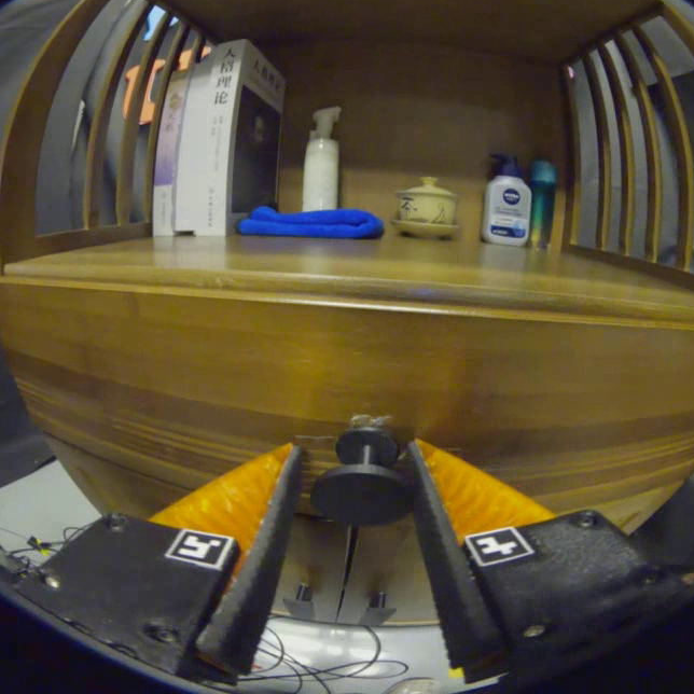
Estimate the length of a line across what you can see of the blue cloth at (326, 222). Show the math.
Actual size ~ 14.2 cm
Endpoints: (239, 221), (383, 224)
Size in the image = sqrt((383 - 239)**2 + (224 - 221)**2) = 144 px
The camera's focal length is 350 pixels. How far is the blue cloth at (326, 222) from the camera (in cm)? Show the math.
Depth = focal length * actual size / size in the image = 350 * 14.2 / 144 = 34.5 cm
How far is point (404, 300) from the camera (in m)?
0.13
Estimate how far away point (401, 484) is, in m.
0.10
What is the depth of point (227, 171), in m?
0.30
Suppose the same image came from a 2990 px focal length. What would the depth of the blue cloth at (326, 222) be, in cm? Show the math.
Depth = focal length * actual size / size in the image = 2990 * 14.2 / 144 = 294.8 cm
